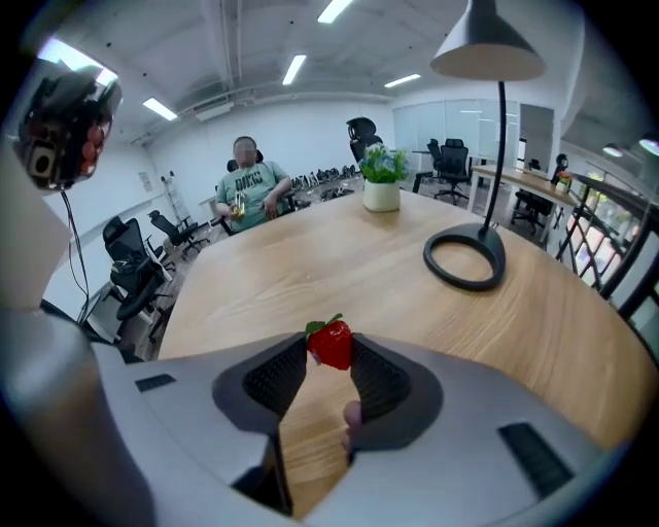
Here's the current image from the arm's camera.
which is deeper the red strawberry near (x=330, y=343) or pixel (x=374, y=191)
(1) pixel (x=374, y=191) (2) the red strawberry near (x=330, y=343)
1

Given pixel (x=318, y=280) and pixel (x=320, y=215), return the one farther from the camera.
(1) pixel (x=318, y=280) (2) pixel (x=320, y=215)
2

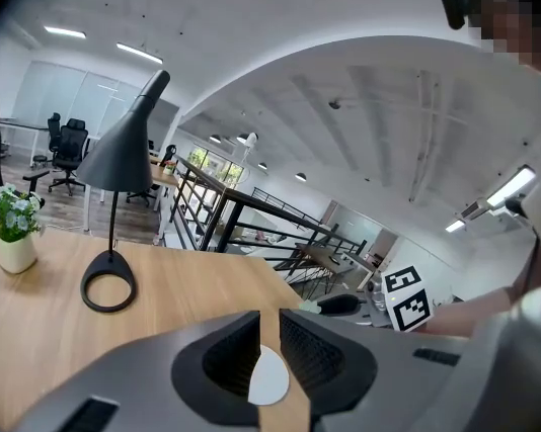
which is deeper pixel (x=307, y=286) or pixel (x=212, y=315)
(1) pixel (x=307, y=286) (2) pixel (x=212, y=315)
1

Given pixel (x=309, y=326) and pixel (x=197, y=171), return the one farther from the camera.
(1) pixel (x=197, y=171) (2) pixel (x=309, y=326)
1

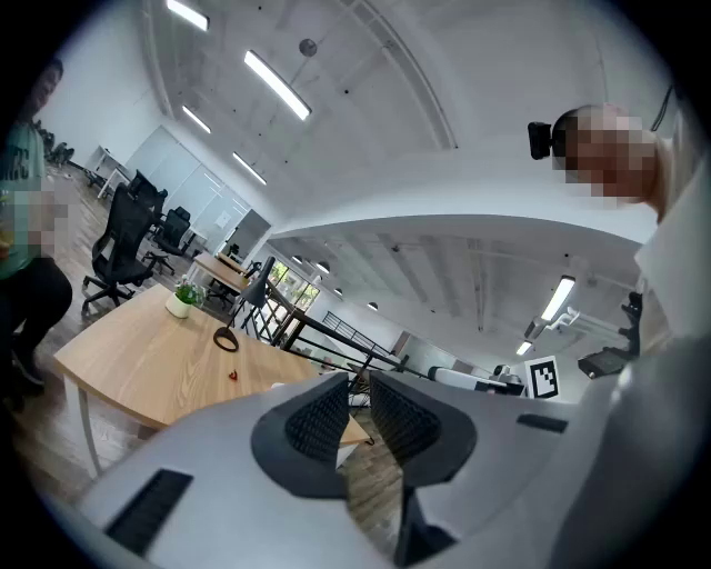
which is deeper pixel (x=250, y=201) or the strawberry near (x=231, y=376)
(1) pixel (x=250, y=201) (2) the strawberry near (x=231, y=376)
1

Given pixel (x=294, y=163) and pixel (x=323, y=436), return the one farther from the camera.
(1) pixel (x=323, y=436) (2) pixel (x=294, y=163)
2

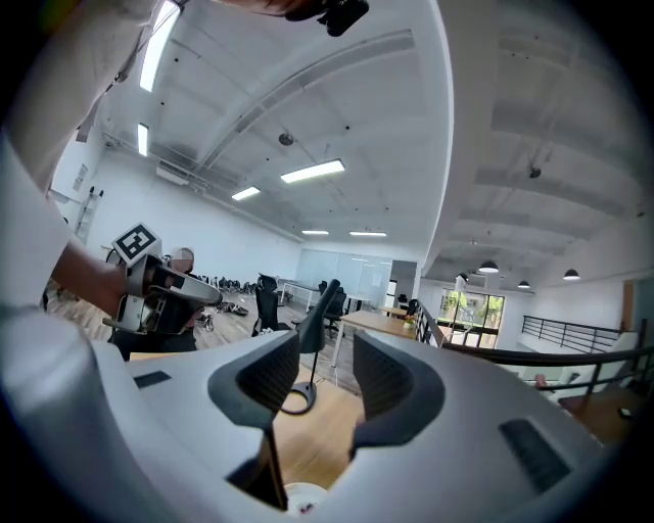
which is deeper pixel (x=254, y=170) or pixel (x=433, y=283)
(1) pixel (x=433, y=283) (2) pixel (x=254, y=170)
1

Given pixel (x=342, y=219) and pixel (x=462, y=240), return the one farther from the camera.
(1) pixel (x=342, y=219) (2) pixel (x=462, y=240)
1

